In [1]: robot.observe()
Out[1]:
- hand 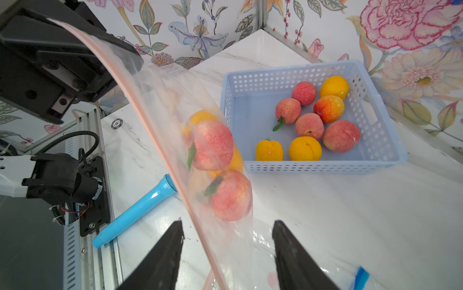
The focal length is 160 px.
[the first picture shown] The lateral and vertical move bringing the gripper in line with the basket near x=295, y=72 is 176 mm right and 44 mm up.
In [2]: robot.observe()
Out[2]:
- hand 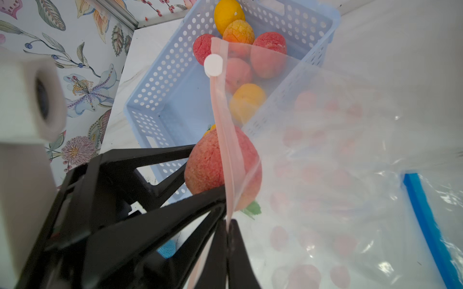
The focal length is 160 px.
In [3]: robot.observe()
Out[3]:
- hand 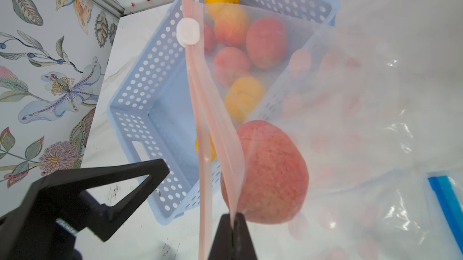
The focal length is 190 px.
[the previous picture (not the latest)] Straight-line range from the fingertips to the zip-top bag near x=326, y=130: 223 mm.
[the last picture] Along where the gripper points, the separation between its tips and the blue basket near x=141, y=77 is 299 mm.
